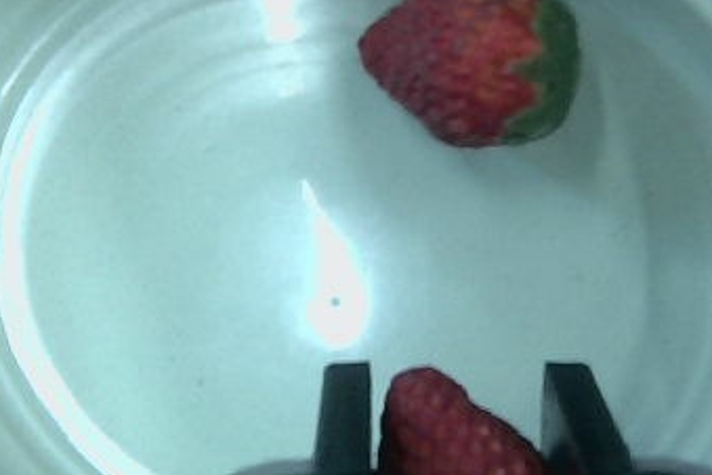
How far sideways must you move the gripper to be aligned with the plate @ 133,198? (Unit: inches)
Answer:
left: 2.6
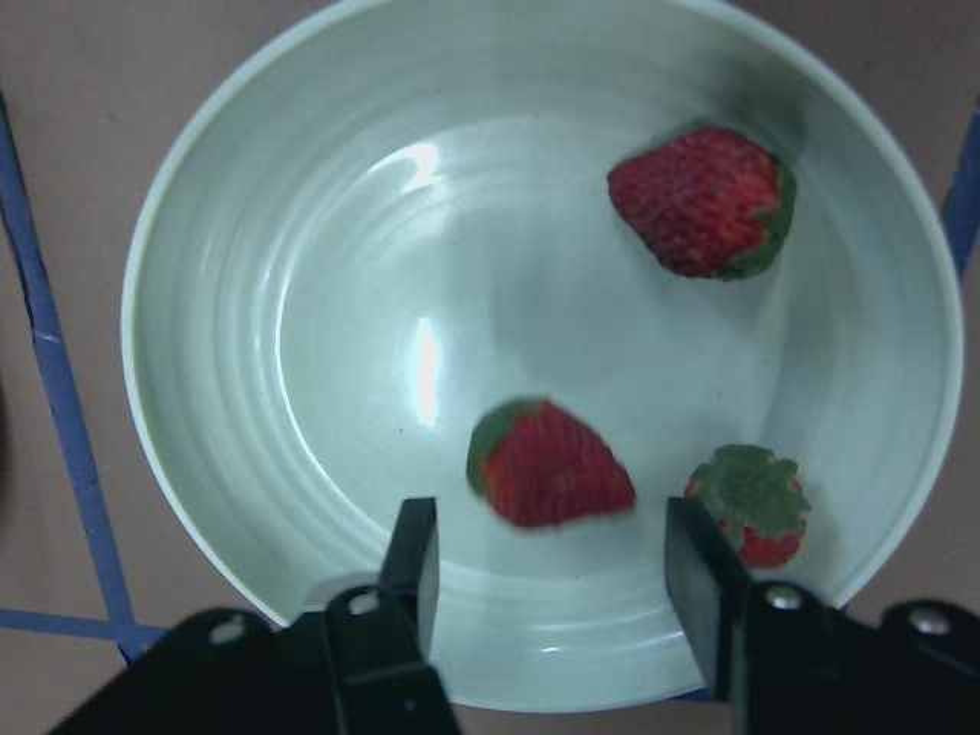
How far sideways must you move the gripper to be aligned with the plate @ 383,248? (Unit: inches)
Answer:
left: 1.6
